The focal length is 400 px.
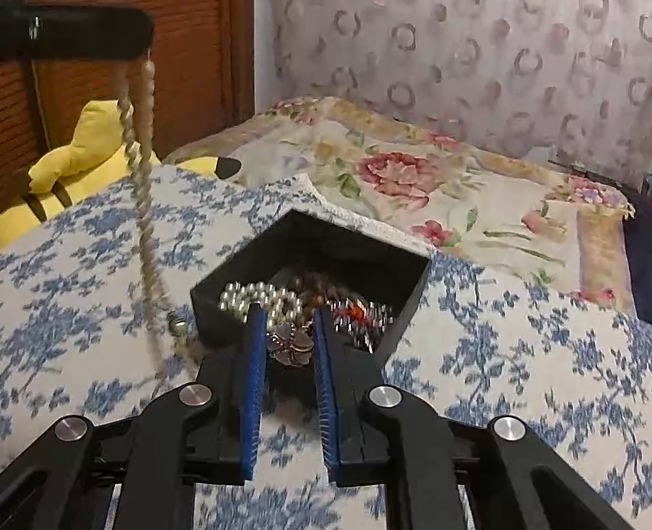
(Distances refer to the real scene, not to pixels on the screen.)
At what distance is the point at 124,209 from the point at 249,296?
0.764 ft

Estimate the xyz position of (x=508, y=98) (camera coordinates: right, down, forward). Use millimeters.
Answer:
(936, -799, 1757)

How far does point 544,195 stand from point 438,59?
1.079 m

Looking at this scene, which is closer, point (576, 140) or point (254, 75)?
point (576, 140)

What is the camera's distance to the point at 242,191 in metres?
0.470

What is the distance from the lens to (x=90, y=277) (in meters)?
0.337

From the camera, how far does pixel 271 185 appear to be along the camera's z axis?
0.870m

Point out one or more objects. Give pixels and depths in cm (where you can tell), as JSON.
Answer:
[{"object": "box", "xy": [397, 275], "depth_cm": 31.8}, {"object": "pearl necklace", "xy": [142, 182]}, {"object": "bedspread", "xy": [42, 327], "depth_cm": 28.2}, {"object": "small metallic ornament", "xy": [290, 346], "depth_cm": 13.7}]

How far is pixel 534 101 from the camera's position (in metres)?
1.703

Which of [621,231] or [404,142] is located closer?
[621,231]

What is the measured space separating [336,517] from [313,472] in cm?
3.3

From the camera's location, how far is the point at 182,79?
1.089 metres

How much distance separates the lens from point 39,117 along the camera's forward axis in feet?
2.385

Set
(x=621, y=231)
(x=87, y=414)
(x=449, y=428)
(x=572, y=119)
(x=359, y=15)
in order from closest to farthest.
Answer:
(x=449, y=428) < (x=87, y=414) < (x=621, y=231) < (x=572, y=119) < (x=359, y=15)

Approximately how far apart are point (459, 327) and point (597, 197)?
3.690 ft

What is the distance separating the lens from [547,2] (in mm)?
1390

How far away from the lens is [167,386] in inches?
10.33

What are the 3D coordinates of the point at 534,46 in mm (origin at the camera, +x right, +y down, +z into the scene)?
(1036, -1002, 1544)
